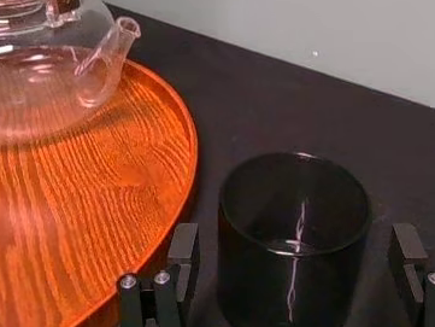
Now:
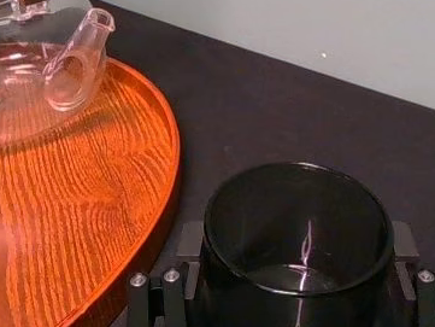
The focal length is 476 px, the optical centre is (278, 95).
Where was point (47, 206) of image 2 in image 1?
[84, 191]
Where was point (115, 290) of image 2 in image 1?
[155, 257]
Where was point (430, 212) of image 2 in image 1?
[414, 191]
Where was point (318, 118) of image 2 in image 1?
[314, 111]
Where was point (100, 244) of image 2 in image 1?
[136, 221]
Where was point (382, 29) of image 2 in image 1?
[369, 30]
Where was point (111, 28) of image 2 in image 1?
[137, 34]
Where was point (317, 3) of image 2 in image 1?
[310, 6]
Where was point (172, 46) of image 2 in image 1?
[175, 45]
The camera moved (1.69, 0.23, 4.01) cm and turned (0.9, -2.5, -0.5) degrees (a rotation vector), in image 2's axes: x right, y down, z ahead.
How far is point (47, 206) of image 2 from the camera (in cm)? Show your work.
Same point in image 1: (84, 191)
Lens distortion: small
With the camera's turn undone = (84, 191) rotated by (-0.9, 2.5, 0.5) degrees = (106, 196)
Shift in x = 106 - 47 = 59 px
Pixels from centre = 106 - 278 = -172 px
Depth = (focal length * move right - pixels from centre * move ahead) / shift = (476 * 1.69 - (-172) * 4.01) / 59 = (804.44 - (-689.72)) / 59 = 1494.16 / 59 = 25.3 cm
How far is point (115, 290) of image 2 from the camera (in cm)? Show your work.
Same point in image 1: (155, 257)
Lens distortion: small
With the camera's turn undone = (155, 257) rotated by (-0.9, 2.5, 0.5) degrees = (175, 263)
Shift in x = 175 - 115 = 60 px
Pixels from centre = 175 - 278 = -103 px
Depth = (focal length * move right - pixels from centre * move ahead) / shift = (476 * 1.69 - (-103) * 4.01) / 60 = (804.44 - (-413.03)) / 60 = 1217.47 / 60 = 20.3 cm
